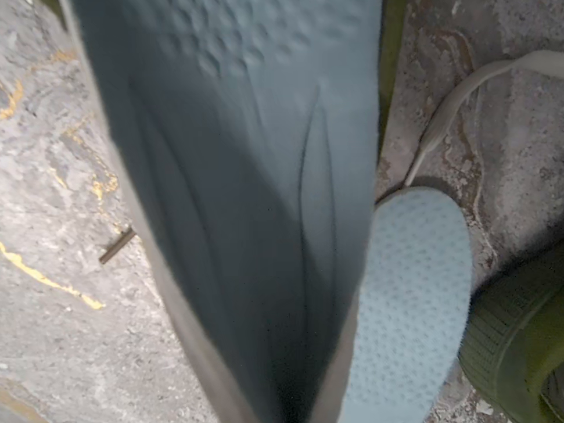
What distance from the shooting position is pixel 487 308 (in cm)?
19.2

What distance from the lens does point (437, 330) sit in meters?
0.200

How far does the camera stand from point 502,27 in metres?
0.166

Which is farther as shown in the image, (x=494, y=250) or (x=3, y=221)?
(x=494, y=250)

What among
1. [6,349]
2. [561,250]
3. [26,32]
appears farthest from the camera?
[561,250]

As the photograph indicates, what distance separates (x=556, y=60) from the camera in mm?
167

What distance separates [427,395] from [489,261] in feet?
0.250

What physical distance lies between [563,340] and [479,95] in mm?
107

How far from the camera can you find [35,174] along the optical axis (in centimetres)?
14.6

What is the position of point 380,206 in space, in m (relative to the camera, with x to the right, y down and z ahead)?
(0.045, -0.002, 0.176)

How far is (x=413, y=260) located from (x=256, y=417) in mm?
130

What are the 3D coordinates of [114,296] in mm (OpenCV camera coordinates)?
(-70, 34, 166)

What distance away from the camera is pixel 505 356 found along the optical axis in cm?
17.6

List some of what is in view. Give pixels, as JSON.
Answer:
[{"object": "pale blue insole", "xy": [227, 127]}]

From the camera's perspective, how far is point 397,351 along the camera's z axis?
200mm

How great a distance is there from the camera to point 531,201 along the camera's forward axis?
19.7cm

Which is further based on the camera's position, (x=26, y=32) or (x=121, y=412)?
(x=121, y=412)

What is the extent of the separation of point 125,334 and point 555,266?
0.668 ft
